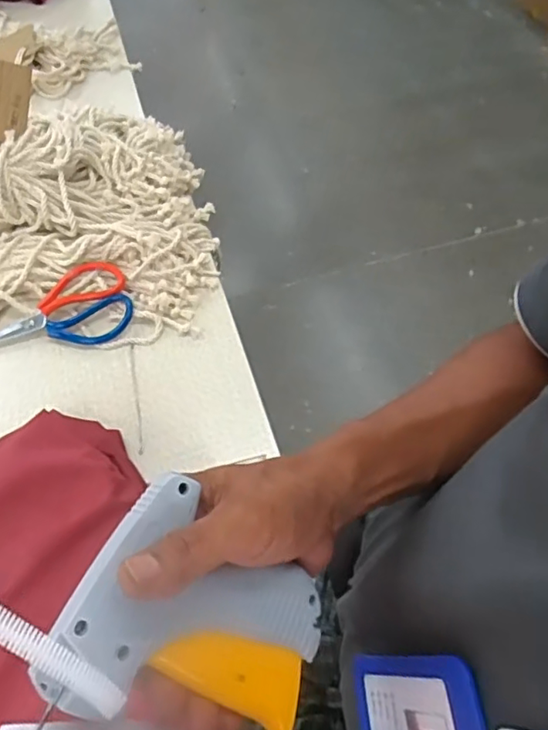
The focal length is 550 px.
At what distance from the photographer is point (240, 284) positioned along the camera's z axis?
1.574m

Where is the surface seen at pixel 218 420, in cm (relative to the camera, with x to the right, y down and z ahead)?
(-6.2, 5.4, 61.5)

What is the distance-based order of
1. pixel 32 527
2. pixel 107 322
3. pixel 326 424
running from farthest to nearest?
pixel 326 424
pixel 107 322
pixel 32 527

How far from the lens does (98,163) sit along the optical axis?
0.699m

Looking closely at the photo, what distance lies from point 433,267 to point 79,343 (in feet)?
4.263

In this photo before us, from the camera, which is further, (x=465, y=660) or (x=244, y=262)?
(x=244, y=262)

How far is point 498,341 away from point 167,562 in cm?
25.8

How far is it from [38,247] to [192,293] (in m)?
0.206

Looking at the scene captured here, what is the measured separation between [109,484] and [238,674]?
22.2 cm

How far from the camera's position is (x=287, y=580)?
295 millimetres

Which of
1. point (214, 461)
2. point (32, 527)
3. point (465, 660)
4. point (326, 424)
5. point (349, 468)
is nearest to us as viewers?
point (465, 660)

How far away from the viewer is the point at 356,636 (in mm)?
369

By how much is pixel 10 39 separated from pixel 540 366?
1005 mm

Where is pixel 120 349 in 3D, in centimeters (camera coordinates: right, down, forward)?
(-18.2, -2.2, 64.5)

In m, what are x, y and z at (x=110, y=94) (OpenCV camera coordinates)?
(-0.303, -0.498, 0.920)

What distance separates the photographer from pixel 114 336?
652 millimetres

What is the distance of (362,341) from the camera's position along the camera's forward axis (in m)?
1.559

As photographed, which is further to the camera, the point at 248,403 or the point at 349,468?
the point at 248,403

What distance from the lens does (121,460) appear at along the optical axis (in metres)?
0.559

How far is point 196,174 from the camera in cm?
75.9

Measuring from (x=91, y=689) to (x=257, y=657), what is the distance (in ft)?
0.339

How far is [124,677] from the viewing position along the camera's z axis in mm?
246

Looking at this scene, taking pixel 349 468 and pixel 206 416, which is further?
pixel 206 416
